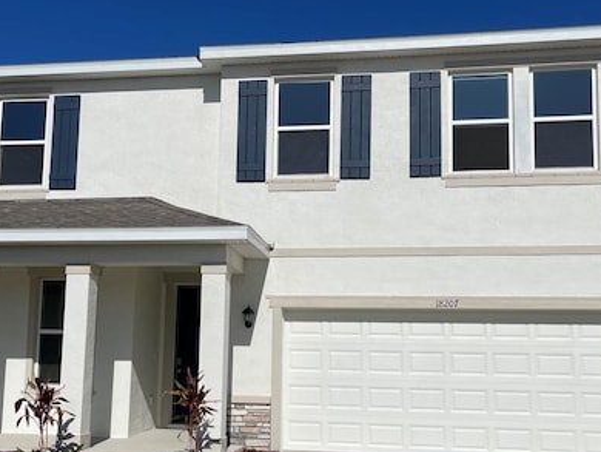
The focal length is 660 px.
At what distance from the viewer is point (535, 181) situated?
408 inches

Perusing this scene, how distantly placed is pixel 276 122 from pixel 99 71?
132 inches

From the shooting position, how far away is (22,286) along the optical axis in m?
11.0

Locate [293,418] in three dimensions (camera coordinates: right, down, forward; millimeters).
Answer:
(-109, 2988, 10110)

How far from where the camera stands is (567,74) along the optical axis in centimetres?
1071

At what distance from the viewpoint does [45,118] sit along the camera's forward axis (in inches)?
471

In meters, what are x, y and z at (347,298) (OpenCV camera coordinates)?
(0.72, 1.13, 10.26)

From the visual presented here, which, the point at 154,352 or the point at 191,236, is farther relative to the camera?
the point at 154,352

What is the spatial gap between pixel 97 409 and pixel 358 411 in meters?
4.18

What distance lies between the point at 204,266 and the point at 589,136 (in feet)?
20.3

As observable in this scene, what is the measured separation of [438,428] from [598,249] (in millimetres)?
3550

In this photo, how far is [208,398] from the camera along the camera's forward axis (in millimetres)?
9189

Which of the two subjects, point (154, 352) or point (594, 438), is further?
point (154, 352)

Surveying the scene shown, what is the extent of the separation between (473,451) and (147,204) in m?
6.47

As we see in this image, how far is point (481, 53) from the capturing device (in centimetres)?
1069

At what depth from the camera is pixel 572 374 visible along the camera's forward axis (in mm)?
9820

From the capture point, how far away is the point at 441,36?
10.7m

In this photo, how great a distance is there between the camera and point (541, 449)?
31.9 feet

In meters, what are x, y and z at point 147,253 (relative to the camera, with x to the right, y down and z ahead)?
(-2.23, 0.40, 9.52)

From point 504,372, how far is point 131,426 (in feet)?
19.3
